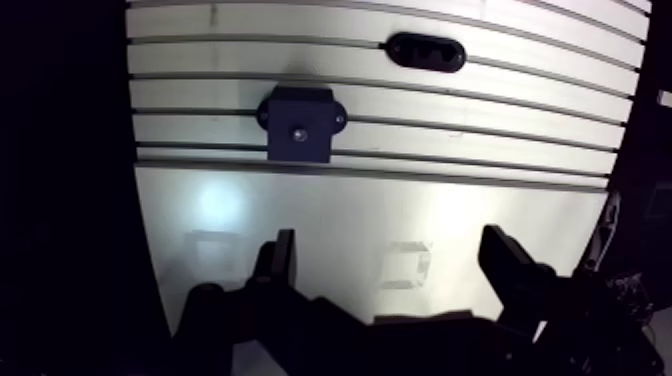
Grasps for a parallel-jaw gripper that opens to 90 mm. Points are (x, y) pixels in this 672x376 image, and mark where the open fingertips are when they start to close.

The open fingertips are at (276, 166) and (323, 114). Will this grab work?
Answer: No

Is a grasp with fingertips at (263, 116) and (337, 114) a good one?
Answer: Yes

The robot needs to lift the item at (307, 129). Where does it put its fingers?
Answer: [[263, 123], [337, 126]]

